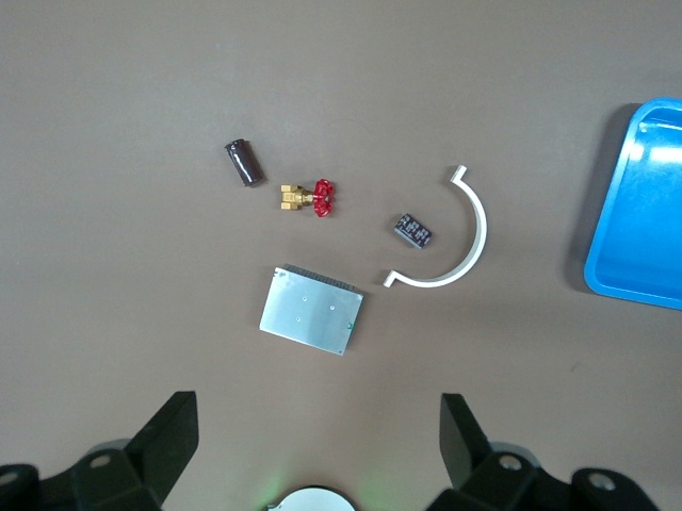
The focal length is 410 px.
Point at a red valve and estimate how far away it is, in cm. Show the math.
Location: (323, 196)
Opposite edges: (323, 179), (323, 216)
Apparent size = 216 - 179 = 37 px
True size: about 5.0 cm
Distance from the camera = focal length * true size / apparent size = 410 * 5.0 / 37 = 55.4 cm
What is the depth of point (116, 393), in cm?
68.3
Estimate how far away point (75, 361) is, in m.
0.675
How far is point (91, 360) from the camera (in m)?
0.673
